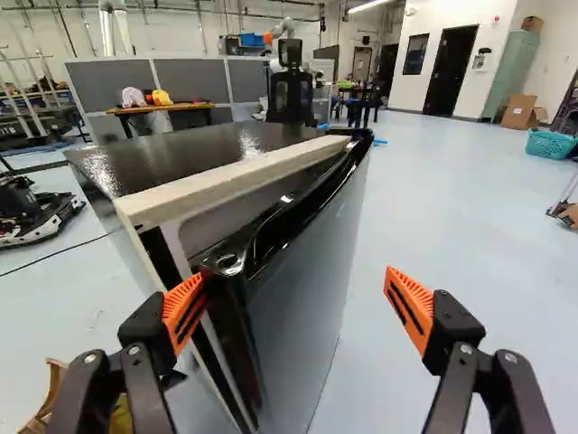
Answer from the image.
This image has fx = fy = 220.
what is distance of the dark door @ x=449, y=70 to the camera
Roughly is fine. Looks like 5.3 metres.
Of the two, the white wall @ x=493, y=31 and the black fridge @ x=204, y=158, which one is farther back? The white wall is deeper.
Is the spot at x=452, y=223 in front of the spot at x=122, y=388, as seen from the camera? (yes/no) no
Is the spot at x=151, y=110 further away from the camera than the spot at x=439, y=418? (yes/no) yes
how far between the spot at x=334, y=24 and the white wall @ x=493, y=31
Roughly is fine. About 4.6 metres apart.
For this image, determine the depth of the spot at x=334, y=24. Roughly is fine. The depth is 6.9 metres.
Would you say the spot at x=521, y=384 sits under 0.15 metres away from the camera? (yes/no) yes
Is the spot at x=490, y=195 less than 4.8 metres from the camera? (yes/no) yes
